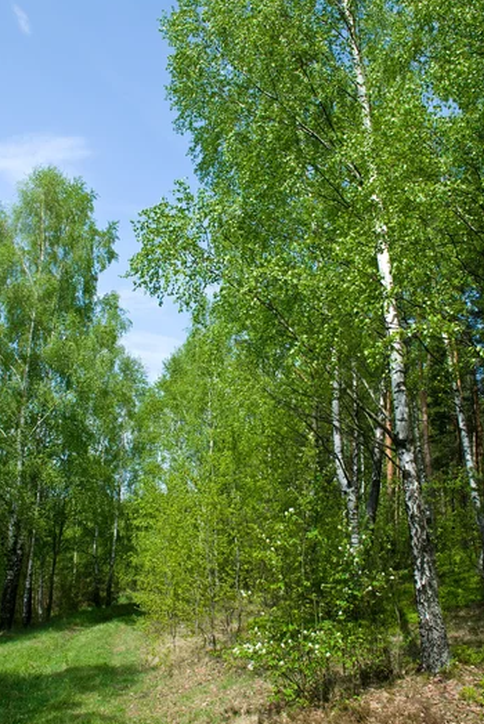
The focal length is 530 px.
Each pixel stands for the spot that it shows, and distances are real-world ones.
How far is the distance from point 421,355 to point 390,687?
5.58 m

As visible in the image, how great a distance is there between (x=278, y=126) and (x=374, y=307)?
3948 mm

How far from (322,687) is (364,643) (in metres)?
0.83

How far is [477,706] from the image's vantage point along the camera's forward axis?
599 centimetres

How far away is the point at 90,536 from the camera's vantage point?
27.3 metres

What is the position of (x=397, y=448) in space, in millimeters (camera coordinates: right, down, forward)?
(2148, 1192, 7431)

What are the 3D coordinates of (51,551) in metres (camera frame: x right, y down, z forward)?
(-9.96, 9.95, 27.79)

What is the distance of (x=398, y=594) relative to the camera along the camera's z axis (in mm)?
9001

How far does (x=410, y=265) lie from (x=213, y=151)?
608 centimetres

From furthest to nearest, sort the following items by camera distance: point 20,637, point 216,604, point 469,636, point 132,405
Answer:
1. point 132,405
2. point 20,637
3. point 216,604
4. point 469,636

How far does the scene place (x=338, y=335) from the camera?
760cm

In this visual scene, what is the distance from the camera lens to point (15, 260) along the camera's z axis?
1990 cm

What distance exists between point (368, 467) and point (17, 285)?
14285 millimetres

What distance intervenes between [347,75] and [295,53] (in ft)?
3.40

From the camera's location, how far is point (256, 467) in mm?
11030

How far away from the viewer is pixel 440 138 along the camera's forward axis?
890 cm

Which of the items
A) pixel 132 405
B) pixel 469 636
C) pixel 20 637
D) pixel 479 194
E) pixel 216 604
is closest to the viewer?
pixel 479 194

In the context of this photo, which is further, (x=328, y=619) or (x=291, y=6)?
(x=291, y=6)

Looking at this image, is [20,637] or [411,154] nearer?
[411,154]

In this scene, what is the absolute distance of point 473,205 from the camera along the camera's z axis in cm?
751

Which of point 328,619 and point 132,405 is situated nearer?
point 328,619

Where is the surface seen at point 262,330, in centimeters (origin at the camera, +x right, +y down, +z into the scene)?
(34, -53, 896)

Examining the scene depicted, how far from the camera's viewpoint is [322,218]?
879cm
